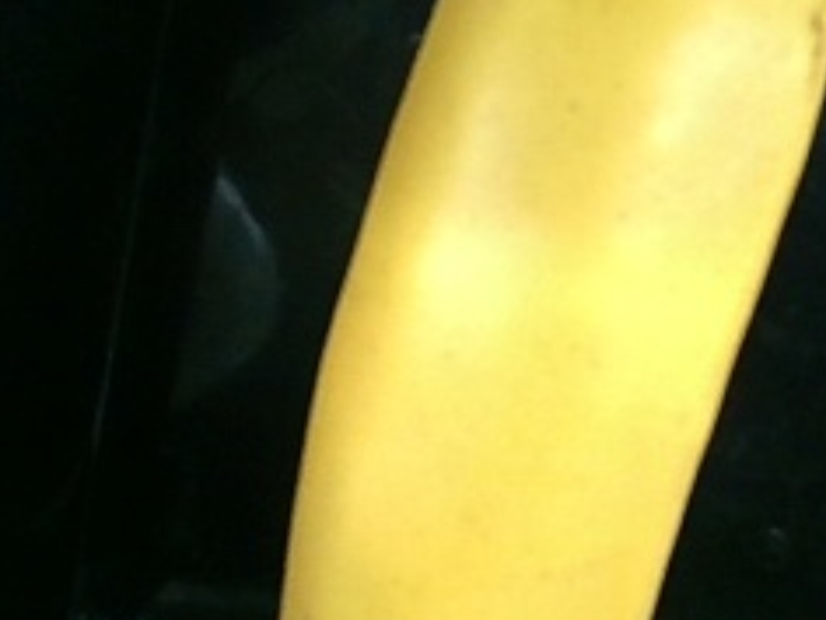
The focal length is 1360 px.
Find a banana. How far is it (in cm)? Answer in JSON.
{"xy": [551, 390], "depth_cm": 11.7}
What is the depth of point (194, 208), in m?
0.282
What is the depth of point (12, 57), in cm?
20.8
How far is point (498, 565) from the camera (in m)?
0.120
